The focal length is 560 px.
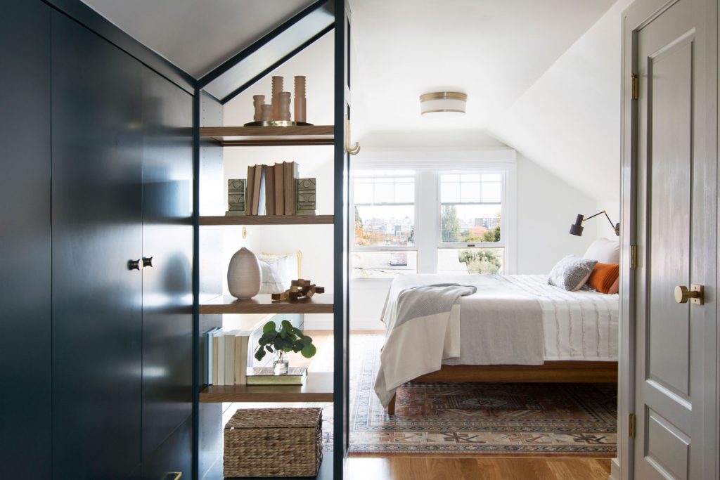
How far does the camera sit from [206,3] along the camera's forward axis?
2.04m

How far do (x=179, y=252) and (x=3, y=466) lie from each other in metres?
1.23

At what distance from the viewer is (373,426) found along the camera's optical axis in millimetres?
3490

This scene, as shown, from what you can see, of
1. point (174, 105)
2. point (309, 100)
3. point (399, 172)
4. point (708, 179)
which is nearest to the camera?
point (708, 179)

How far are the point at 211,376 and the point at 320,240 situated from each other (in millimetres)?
4068

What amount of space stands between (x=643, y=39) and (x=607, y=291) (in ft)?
7.38

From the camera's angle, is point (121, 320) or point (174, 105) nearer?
point (121, 320)

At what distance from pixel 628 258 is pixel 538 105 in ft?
9.08

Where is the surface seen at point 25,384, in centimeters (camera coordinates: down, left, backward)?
(35, 81, -134)

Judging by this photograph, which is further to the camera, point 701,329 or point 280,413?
point 280,413

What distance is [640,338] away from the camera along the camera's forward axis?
237cm

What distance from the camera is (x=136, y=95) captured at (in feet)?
6.40

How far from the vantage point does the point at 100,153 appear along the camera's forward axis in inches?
66.8

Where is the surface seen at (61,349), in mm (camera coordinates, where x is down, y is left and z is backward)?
(296, 806, -1501)

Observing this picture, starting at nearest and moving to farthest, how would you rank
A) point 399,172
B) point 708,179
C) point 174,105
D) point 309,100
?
point 708,179 < point 174,105 < point 309,100 < point 399,172

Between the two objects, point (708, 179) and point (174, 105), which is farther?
point (174, 105)

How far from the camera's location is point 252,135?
2.59 meters

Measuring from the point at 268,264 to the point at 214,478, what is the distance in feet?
10.6

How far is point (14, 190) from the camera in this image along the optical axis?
4.25 feet

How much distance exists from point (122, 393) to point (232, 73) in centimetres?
155

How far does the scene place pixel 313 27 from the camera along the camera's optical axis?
2.75 m

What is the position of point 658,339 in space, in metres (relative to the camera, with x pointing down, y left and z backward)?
(0.39, -1.19, -2.21)

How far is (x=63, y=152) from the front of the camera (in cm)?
150
